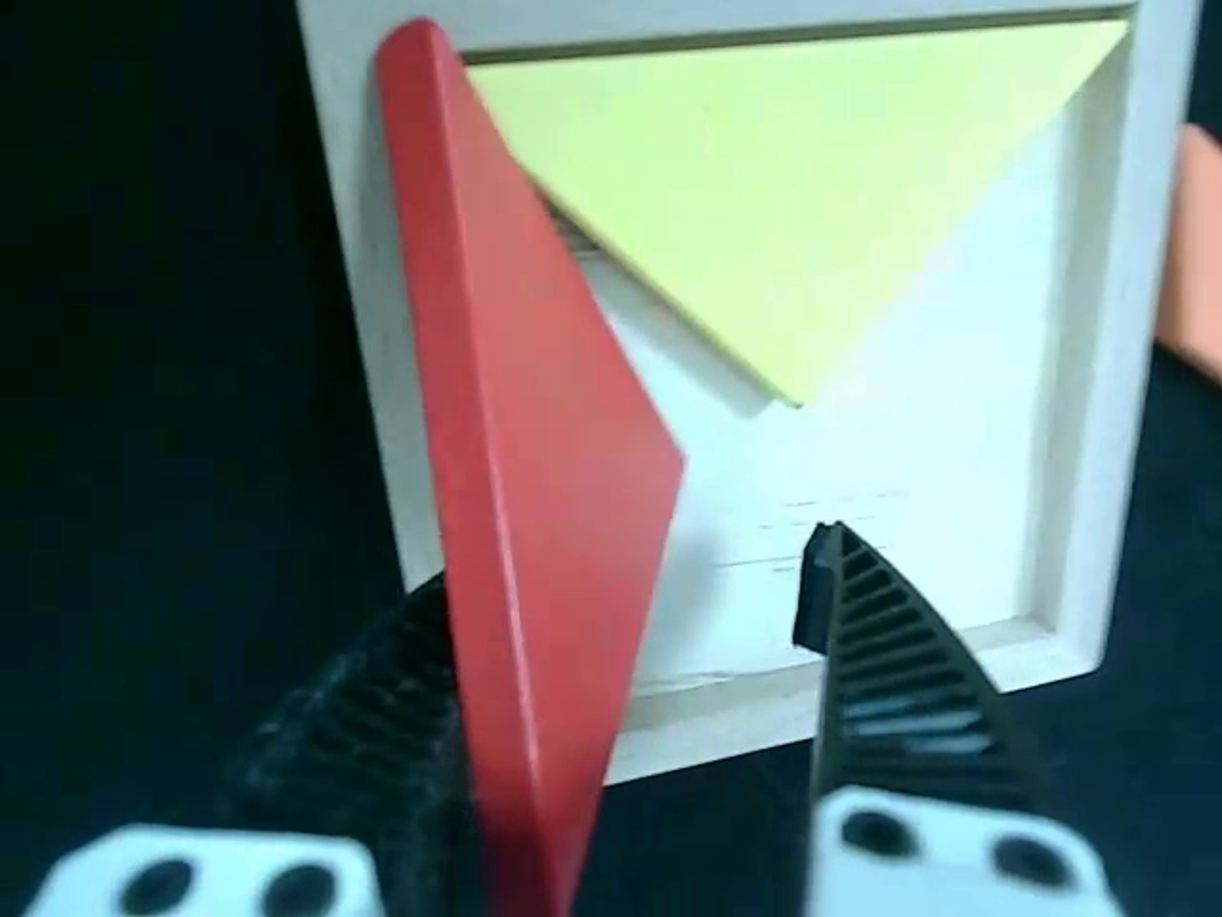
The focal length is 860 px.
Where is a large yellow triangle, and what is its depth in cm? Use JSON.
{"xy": [770, 182], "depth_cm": 12.2}
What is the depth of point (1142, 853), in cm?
21.0
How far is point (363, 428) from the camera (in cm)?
12.6
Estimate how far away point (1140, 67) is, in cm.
13.3
